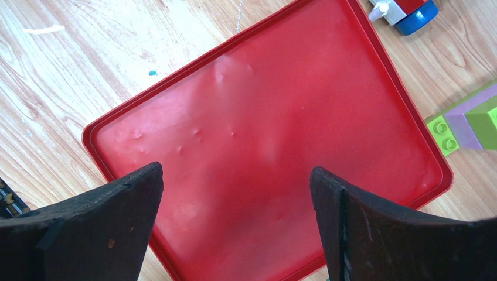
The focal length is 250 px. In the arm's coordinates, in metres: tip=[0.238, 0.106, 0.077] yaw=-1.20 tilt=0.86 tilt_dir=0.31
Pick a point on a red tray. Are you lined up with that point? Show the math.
Red tray: pixel (290, 102)
Where the gripper would land, going straight down: (235, 159)
Gap right in the image ≈ 0.047 m
Gap up in the image ≈ 0.047 m
Image right, in the arm's axes = (cos(yaw), sin(yaw)) = (cos(-1.20), sin(-1.20)) = (0.362, -0.932)
Image up, in the arm's axes = (-sin(yaw), cos(yaw)) = (0.932, 0.362)
Move = gap right × image right + gap up × image up = 0.047 × (0.362, -0.932) + 0.047 × (0.932, 0.362) = (0.061, -0.027) m
New position = tip + move = (0.238, 0.106) + (0.061, -0.027) = (0.299, 0.079) m
Length of the move = √(0.061² + (-0.027)²) = 0.067 m
Lined up (within 0.02 m)? 0.067 ≥ 0.02, so no
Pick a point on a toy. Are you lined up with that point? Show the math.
Toy: pixel (408, 14)
Where the gripper would land, going straight down: (235, 159)
Gap right in the image ≈ 0.129 m
Gap up in the image ≈ 0.108 m
Image right, in the arm's axes = (cos(yaw), sin(yaw)) = (cos(-1.20), sin(-1.20)) = (0.362, -0.932)
Image up, in the arm's axes = (-sin(yaw), cos(yaw)) = (0.932, 0.362)
Move = gap right × image right + gap up × image up = 0.129 × (0.362, -0.932) + 0.108 × (0.932, 0.362) = (0.147, -0.081) m
New position = tip + move = (0.238, 0.106) + (0.147, -0.081) = (0.385, 0.025) m
Length of the move = √(0.147² + (-0.081)²) = 0.168 m
Lined up (within 0.02 m)? 0.168 ≥ 0.02, so no
